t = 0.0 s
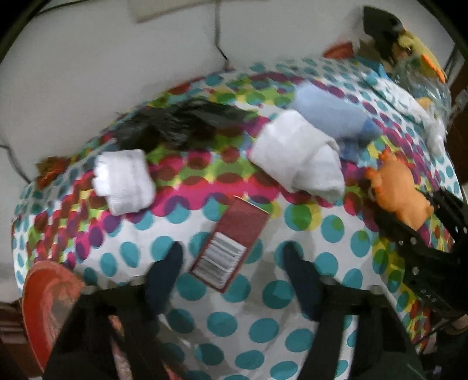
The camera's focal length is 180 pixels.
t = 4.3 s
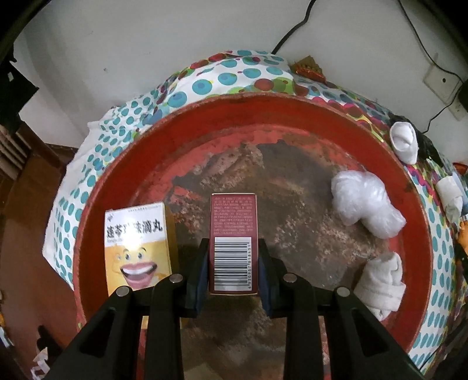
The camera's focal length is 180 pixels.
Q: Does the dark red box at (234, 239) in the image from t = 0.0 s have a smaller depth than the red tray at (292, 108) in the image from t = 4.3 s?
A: Yes.
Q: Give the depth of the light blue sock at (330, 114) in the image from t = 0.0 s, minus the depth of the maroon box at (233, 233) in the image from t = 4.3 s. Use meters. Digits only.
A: 0.026
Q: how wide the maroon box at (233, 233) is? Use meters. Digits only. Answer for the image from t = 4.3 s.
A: 0.028
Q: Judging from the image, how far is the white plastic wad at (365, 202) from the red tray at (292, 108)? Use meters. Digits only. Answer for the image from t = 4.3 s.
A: 0.118
